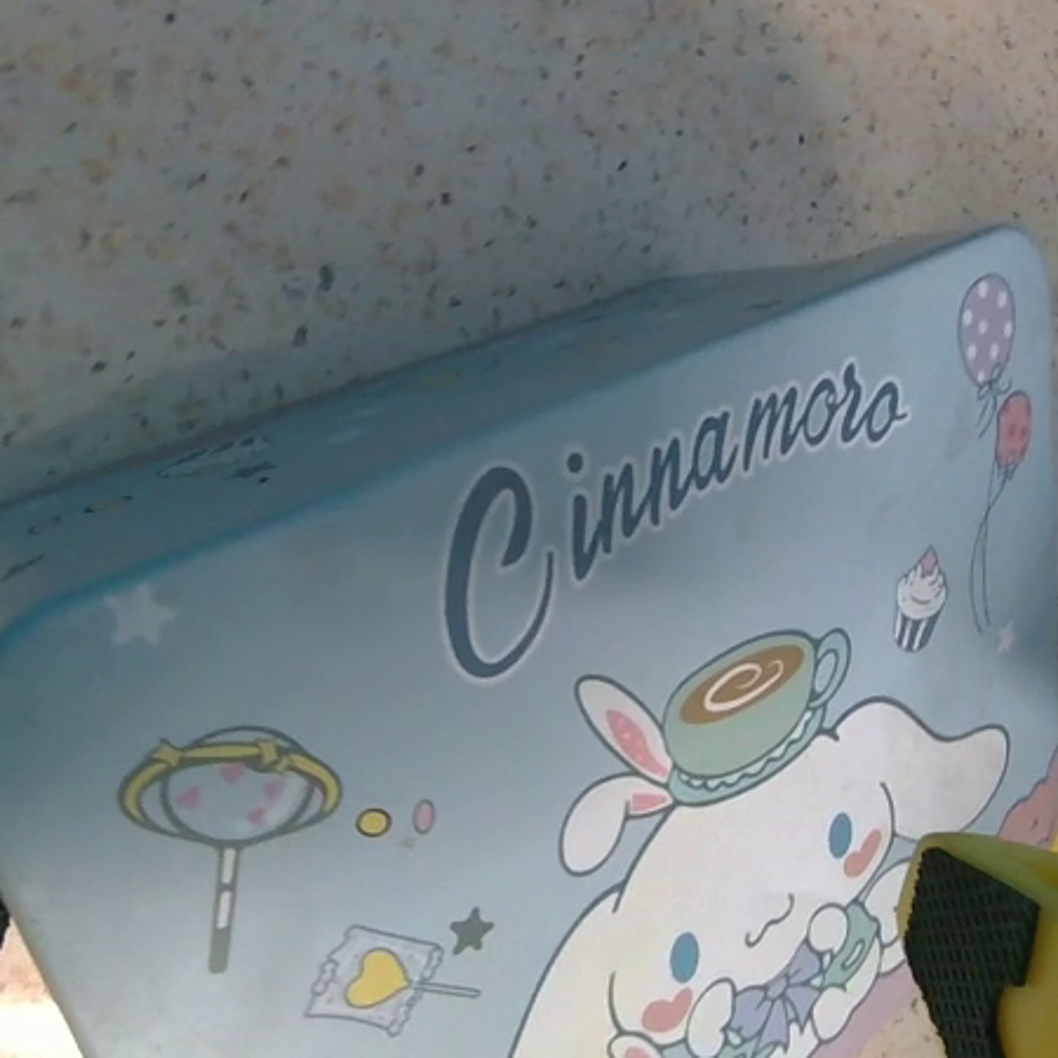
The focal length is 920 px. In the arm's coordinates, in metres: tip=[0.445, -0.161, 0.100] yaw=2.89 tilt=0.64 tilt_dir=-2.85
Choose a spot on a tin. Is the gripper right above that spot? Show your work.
Tin: pixel (480, 730)
Where the gripper would land: (409, 846)
Gap right in the picture ≈ 0.008 m
Gap up in the picture ≈ 0.011 m
Picture right, in the arm's axes = (cos(yaw), sin(yaw)) = (cos(2.89), sin(2.89)) = (-0.969, 0.249)
Picture up, in the arm's axes = (-sin(yaw), cos(yaw)) = (-0.249, -0.969)
Move = gap right · picture right + gap up · picture up = 0.008 · (-0.969, 0.249) + 0.011 · (-0.249, -0.969) = (-0.010, -0.009) m
New position = tip + move = (0.445, -0.161) + (-0.010, -0.009) = (0.435, -0.170) m
Distance to move = √((-0.010)² + (-0.009)²) = 0.013 m
Lined up (within 0.02 m)? 0.013 < 0.02, so yes
